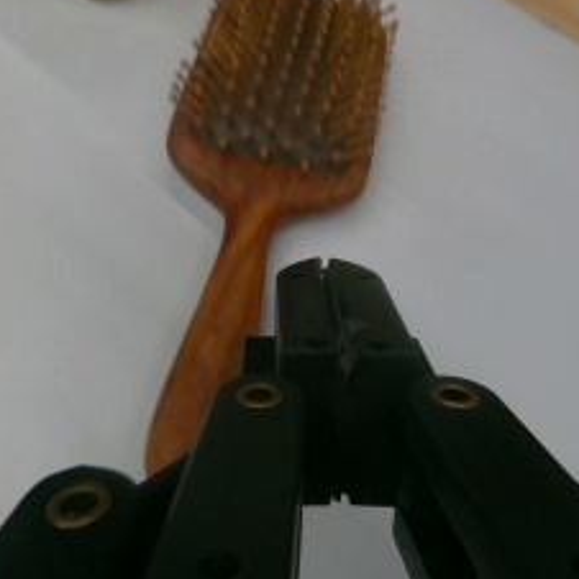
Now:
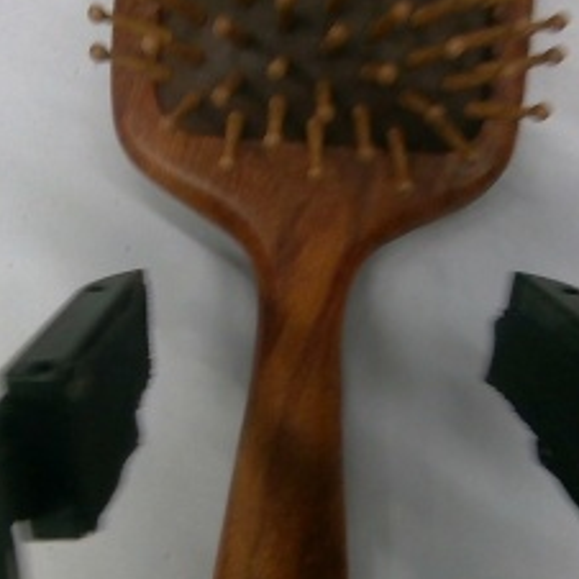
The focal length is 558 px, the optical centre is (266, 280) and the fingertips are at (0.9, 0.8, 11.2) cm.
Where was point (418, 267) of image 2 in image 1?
[314, 246]
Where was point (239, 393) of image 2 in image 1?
[208, 268]
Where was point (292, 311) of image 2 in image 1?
[242, 229]
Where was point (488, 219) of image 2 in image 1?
[354, 232]
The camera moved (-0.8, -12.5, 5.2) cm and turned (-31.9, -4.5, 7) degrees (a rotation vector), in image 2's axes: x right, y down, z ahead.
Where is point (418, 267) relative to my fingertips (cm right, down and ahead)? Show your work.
In image 1: (314, 246)
Lens distortion: small
Without the rotation = (314, 246) rotated by (31.9, 4.5, -7) degrees = (348, -129)
Shift in y = -129 - 267 = -396 px
Pixels from centre = -129 - 280 = -409 px
Depth = (focal length × move down - pixels from centre × move ahead) / shift = (558 × (-12.5) - (-409) × 5.2) / (-396) = (-6975 - (-2126.8)) / (-396) = -4848.2 / (-396) = 12.2 cm
Right of the camera = (x - centre x) × depth / focal length = (418 - 266) × 12.2 / 558 = 3.3 cm
Down from the camera = (y - centre y) × depth / focal length = (267 - 280) × 12.2 / 558 = -0.3 cm
Offset = (right, down, depth) - fingertips = (3.3, -0.3, 12.2) - (0.9, 0.8, 11.2) = (2.4, -1.1, 1.0) cm
Would the fingertips close on that exact spot? maybe
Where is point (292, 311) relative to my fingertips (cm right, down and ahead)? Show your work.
In image 1: (242, 229)
Lens distortion: small
Without the rotation = (242, 229) rotated by (31.9, 4.5, -7) degrees = (256, -140)
Shift in y = -140 - 311 = -451 px
Pixels from centre = -140 - 280 = -420 px
Depth = (focal length × move down - pixels from centre × move ahead) / shift = (558 × (-12.5) - (-420) × 5.2) / (-451) = (-6975 - (-2184)) / (-451) = -4791 / (-451) = 10.6 cm
Right of the camera = (x - centre x) × depth / focal length = (292 - 266) × 10.6 / 558 = 0.5 cm
Down from the camera = (y - centre y) × depth / focal length = (311 - 280) × 10.6 / 558 = 0.6 cm
Offset = (right, down, depth) - fingertips = (0.5, 0.6, 10.6) - (0.9, 0.8, 11.2) = (-0.4, -0.2, -0.6) cm
Would the fingertips close on that exact spot? yes
